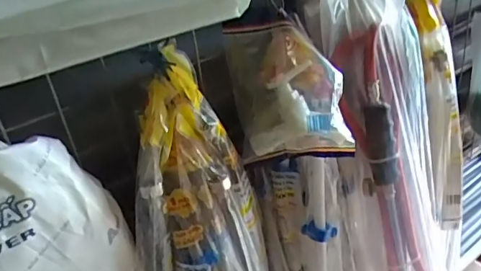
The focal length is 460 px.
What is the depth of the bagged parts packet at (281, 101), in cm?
52.6
